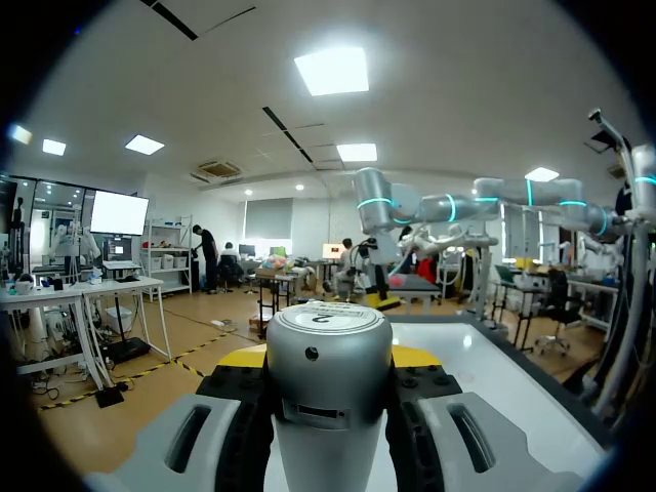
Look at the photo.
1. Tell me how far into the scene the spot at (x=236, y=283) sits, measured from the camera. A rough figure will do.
5.14 metres
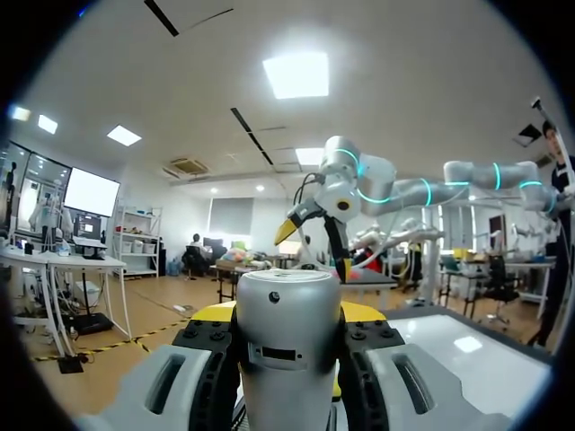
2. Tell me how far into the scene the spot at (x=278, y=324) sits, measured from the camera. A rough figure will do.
0.07 metres
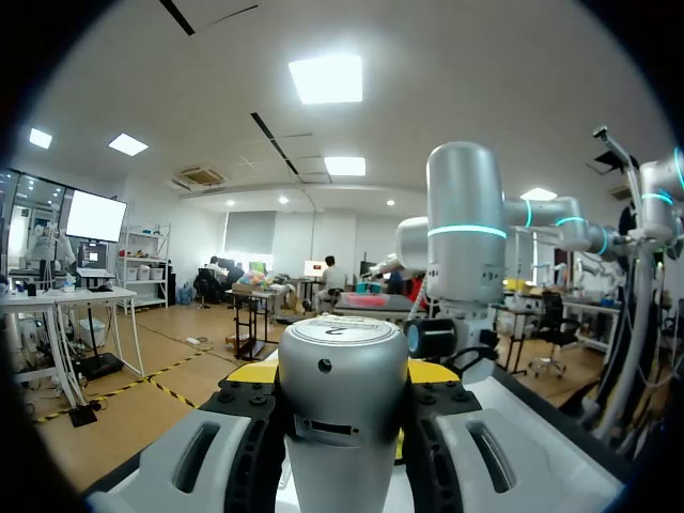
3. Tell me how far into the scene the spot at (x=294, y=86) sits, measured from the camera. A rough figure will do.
1.55 metres
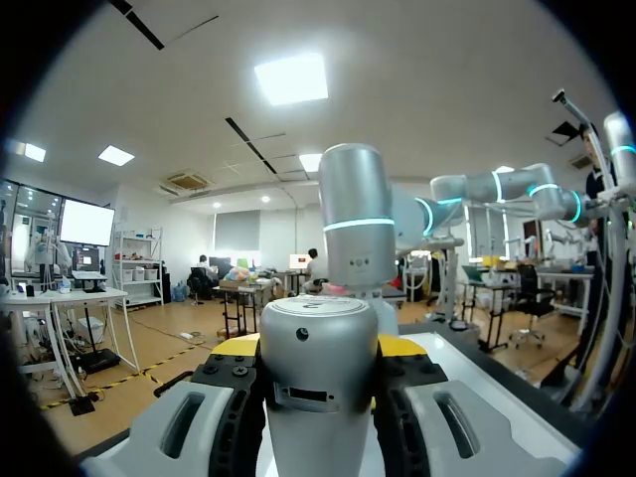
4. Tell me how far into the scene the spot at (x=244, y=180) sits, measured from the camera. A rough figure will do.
3.90 metres
